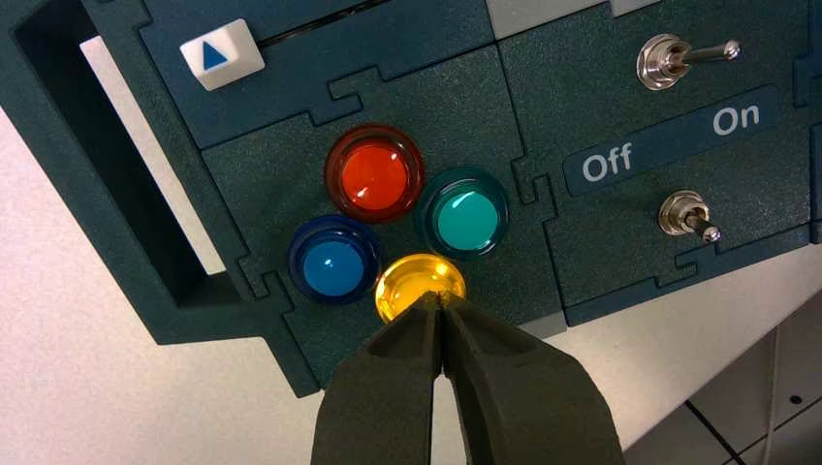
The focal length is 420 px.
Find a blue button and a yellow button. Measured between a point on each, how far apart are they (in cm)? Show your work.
Blue button: pixel (333, 264), depth: about 14.1 cm
Yellow button: pixel (411, 281), depth: about 14.9 cm
Difference across the image: about 2.7 cm
Depth difference = 14.9 - 14.1 = 0.8 cm
Total distance = sqrt(difference across the image^2 + depth difference^2) = sqrt(2.7^2 + 0.8^2) = 2.8 cm
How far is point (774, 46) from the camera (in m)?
0.137
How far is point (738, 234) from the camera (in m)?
0.159
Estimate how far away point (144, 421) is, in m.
0.269
